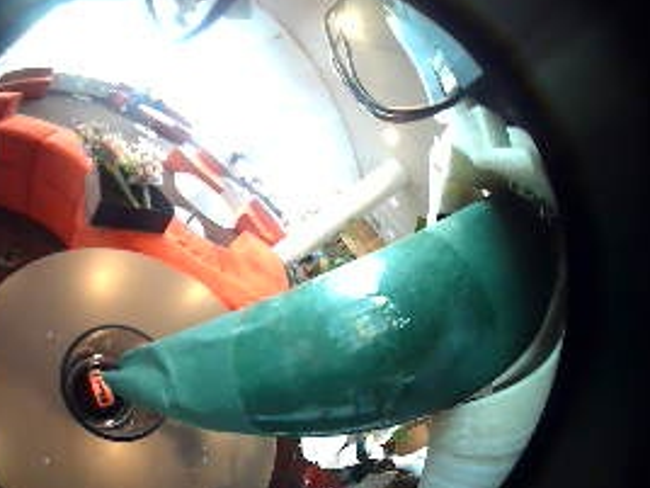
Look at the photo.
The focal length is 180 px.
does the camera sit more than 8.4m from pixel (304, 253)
no
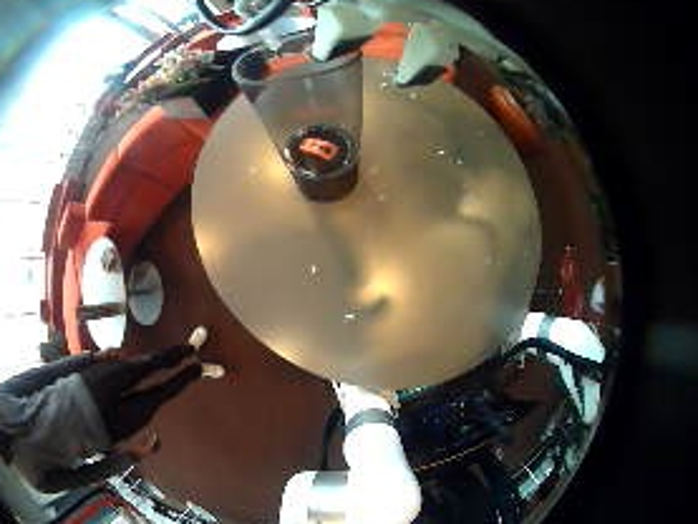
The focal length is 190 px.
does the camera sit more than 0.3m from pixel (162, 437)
yes
